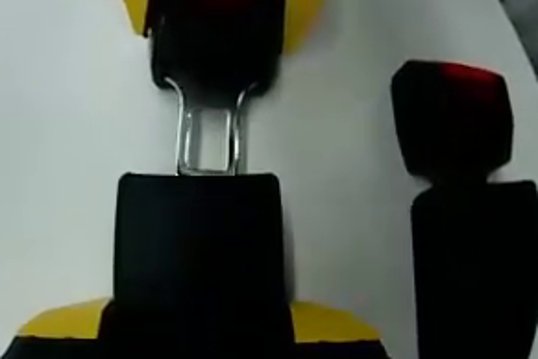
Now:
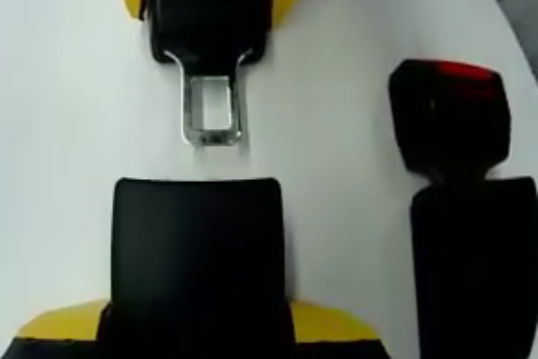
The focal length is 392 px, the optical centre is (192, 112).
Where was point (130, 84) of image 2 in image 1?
[133, 84]
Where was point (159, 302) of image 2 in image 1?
[160, 303]
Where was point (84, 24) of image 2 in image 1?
[87, 24]
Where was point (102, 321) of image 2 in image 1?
[104, 319]
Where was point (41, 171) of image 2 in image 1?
[44, 170]
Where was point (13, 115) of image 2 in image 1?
[17, 114]
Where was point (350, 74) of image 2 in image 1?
[353, 77]
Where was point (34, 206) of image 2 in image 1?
[36, 205]
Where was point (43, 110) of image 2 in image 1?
[46, 109]
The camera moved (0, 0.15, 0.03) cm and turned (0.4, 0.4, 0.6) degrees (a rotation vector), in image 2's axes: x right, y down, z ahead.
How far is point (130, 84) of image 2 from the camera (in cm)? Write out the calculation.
Same point in image 1: (133, 84)
Lens distortion: small
Corrected for the turn = (133, 84) rotated by (-0.4, -0.4, -0.6) degrees = (130, 87)
Parallax in y = 87 - 84 = 3 px, too small to triangulate
Depth ~ 17.3 cm
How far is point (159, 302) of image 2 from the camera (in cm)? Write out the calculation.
Same point in image 1: (160, 303)
Lens distortion: too large to triangulate
Depth ~ 9.9 cm
